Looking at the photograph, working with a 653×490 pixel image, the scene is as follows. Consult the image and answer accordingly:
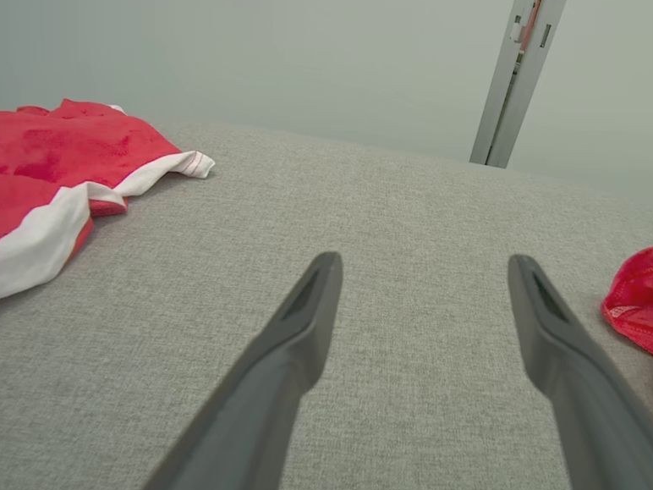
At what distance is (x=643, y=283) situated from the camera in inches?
8.78

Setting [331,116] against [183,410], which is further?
[331,116]

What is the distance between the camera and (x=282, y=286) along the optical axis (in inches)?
9.97

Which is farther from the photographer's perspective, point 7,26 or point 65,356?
point 7,26

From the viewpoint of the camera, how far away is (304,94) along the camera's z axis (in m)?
0.732

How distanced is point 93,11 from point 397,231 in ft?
2.263

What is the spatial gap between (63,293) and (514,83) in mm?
688

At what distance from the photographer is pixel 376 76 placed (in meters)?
0.691

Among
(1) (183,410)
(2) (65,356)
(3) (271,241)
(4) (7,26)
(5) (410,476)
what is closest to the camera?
(5) (410,476)

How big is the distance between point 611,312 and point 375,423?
0.559ft

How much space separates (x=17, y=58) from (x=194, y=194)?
0.681 meters

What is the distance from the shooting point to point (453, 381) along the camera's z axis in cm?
20.5

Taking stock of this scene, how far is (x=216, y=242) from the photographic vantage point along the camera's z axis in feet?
0.929

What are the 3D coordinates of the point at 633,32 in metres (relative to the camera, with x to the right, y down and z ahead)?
(0.489, -0.347, 0.573)

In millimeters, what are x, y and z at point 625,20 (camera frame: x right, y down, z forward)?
(470, -361, 567)

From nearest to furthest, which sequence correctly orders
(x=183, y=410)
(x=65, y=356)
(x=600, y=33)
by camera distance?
(x=183, y=410), (x=65, y=356), (x=600, y=33)

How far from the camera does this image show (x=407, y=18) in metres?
0.632

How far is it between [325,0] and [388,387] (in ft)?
2.063

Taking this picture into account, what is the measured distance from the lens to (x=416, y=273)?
10.47 inches

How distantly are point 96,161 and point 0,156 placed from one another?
0.056 meters

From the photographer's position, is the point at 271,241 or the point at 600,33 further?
the point at 600,33

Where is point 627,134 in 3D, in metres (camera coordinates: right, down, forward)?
(0.547, -0.206, 0.661)

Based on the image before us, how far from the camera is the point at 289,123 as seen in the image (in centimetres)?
76.4
